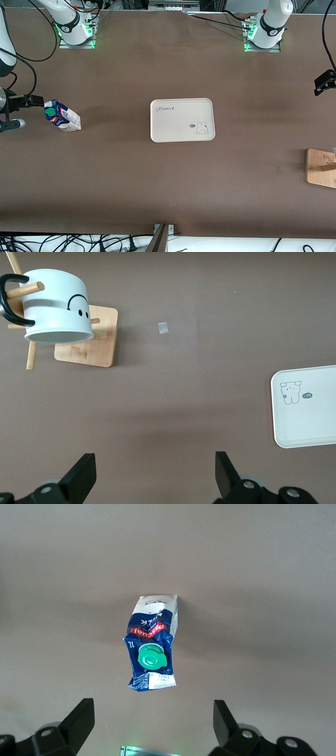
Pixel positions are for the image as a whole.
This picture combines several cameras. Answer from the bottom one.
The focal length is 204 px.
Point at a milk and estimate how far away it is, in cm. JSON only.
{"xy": [152, 645], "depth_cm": 24.2}
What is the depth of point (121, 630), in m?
0.447
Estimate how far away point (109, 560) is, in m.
0.387
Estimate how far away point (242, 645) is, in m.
0.444
